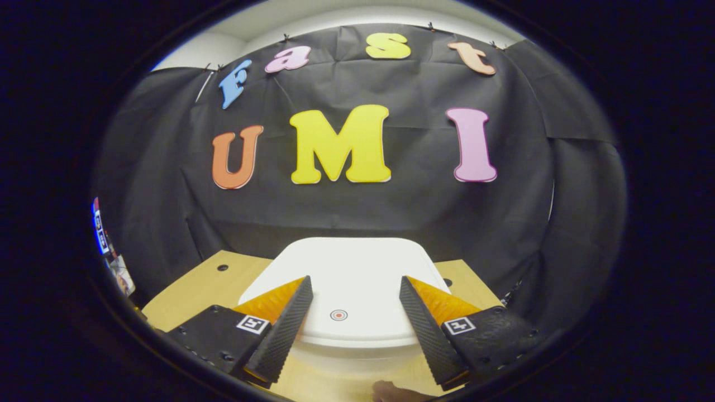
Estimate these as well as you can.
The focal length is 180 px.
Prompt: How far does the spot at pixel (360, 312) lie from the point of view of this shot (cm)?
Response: 12.5

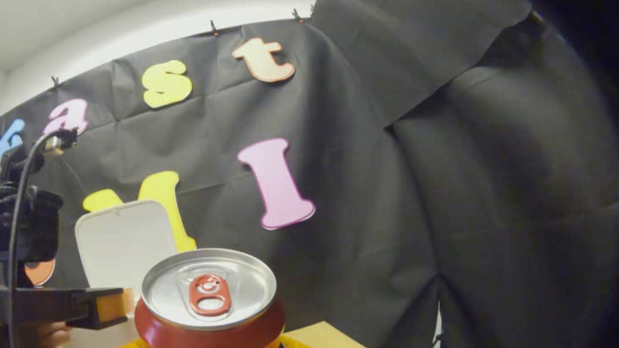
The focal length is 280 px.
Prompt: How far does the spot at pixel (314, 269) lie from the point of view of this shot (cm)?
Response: 75.2

